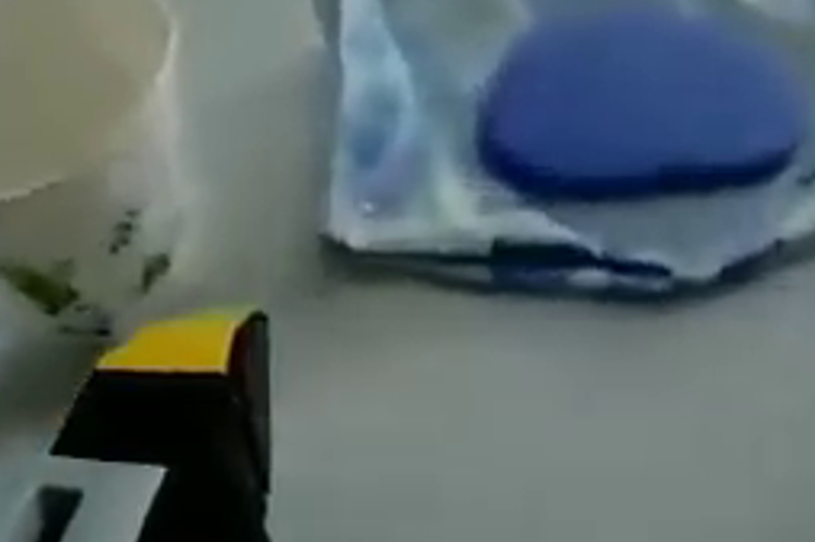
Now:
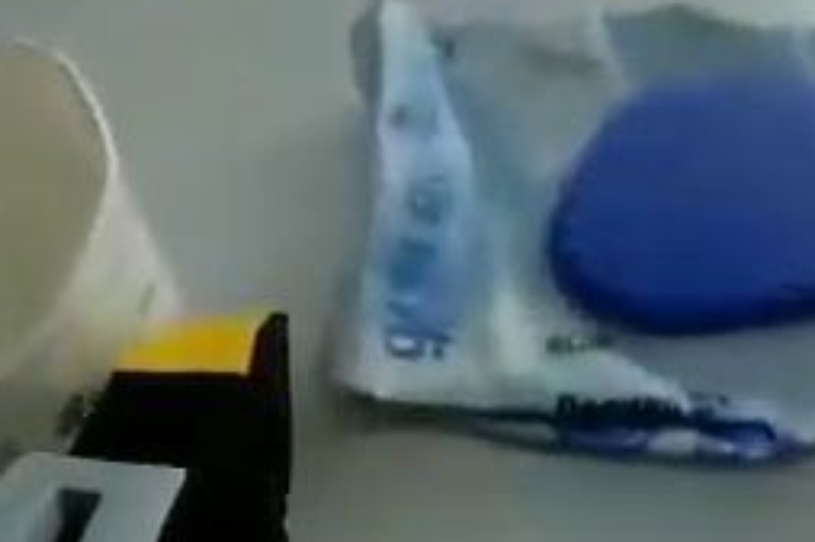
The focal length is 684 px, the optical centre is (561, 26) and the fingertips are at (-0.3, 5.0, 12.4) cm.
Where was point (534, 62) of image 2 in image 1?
[458, 5]
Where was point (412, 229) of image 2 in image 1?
[370, 123]
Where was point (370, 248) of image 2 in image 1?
[338, 138]
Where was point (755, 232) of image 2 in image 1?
[643, 122]
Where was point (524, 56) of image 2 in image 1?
[450, 1]
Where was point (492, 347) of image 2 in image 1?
[438, 209]
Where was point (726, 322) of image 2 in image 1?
[626, 191]
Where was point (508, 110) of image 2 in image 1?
[439, 40]
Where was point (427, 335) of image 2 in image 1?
[386, 200]
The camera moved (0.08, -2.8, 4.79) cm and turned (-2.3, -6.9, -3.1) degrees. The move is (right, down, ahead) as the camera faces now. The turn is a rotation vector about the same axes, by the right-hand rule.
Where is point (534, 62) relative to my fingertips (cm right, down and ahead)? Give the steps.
Match in image 1: (458, 5)
Lens distortion: small
Corrected for the turn = (458, 5) rotated by (2.3, 6.9, 3.1) degrees = (543, -25)
Shift in y = -25 − 62 = -87 px
Pixels from centre = -25 − 26 = -51 px
Depth = (focal length × move down − pixels from centre × move ahead) ÷ shift = (684 × (-2.8) − (-51) × 4.79) ÷ (-87) = (-1915.2 − (-244.29)) ÷ (-87) = -1670.91 ÷ (-87) = 19.2 cm
Right of the camera = (x − centre x) × depth ÷ focal length = (534 − 561) × 19.2 ÷ 684 = -0.8 cm
Down from the camera = (y − centre y) × depth ÷ focal length = (62 − 26) × 19.2 ÷ 684 = 1.0 cm
Offset = (right, down, depth) − fingertips = (-0.8, 1.0, 19.2) − (-0.3, 5.0, 12.4) = (-0.5, -4.0, 6.8) cm
If I closed now, would that point be between the fingertips? no
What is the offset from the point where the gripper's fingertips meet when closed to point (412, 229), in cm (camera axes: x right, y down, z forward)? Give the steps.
Match in image 1: (370, 123)
Lens distortion: small
Corrected for the turn = (370, 123) rotated by (2.3, 6.9, 3.1) degrees = (453, 85)
Shift in y = 85 − 229 = -144 px
Pixels from centre = 85 − 26 = 59 px
Depth = (focal length × move down − pixels from centre × move ahead) ÷ shift = (684 × (-2.8) − 59 × 4.79) ÷ (-144) = (-1915.2 − 282.61) ÷ (-144) = -2197.81 ÷ (-144) = 15.3 cm
Right of the camera ≈ -3.5 cm
Down from the camera ≈ 4.8 cm
Offset = (right, down, depth) − fingertips = (-3.5, 4.8, 15.3) − (-0.3, 5.0, 12.4) = (-3.2, -0.2, 2.9) cm
If I closed now, would that point be between the fingertips? no
